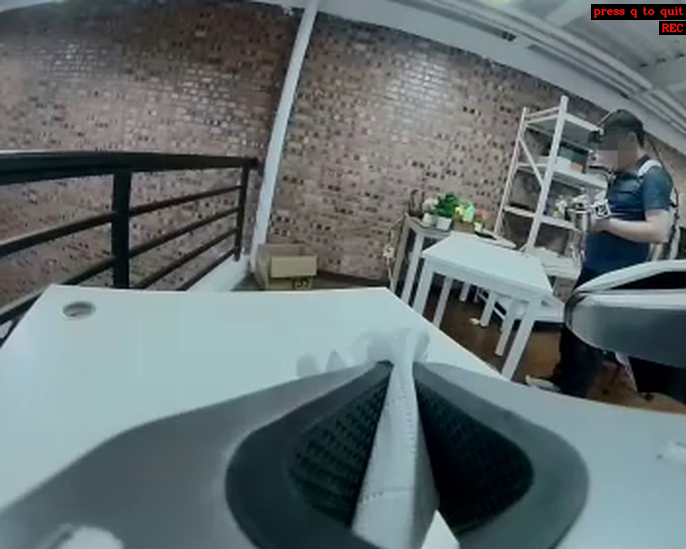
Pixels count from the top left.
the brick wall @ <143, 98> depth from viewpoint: 7.1 feet
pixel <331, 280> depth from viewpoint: 8.9 feet
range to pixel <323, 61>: 6.8 feet
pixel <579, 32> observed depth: 5.3 feet
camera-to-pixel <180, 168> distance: 4.3 feet
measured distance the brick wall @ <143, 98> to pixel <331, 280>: 7.9 feet
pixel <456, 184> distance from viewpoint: 7.9 feet
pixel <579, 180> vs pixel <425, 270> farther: pixel <579, 180>
